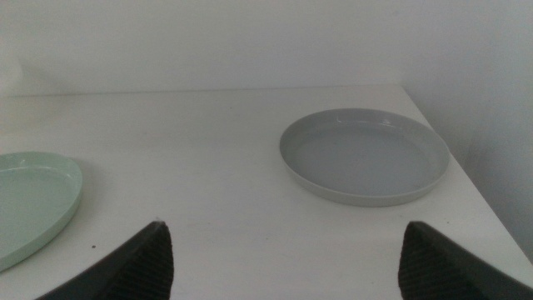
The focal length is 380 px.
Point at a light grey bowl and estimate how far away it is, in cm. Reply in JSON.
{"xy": [364, 154], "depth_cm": 43.8}
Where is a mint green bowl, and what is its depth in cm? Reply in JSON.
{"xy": [29, 204], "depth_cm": 37.7}
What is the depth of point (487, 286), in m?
0.079
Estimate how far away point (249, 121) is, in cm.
52.8
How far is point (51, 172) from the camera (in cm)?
42.3
